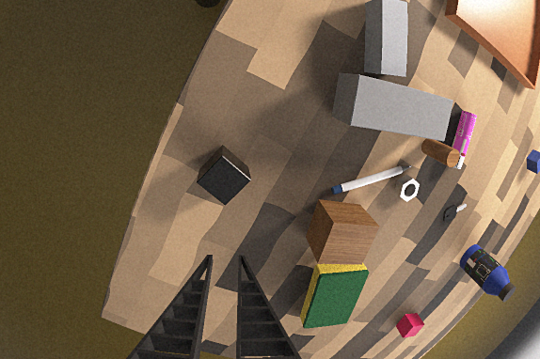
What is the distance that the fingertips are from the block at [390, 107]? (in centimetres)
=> 18.3 centimetres
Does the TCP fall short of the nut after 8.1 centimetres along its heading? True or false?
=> true
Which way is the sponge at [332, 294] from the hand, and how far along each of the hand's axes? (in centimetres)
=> 12.0 centimetres right, 15.1 centimetres down, 12.2 centimetres forward
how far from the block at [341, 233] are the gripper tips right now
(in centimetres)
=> 14.3 centimetres
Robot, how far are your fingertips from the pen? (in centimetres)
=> 19.4 centimetres
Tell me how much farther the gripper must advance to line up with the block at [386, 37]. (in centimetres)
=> 9.6 centimetres
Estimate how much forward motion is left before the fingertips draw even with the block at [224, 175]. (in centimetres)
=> 9.5 centimetres
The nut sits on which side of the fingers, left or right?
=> right
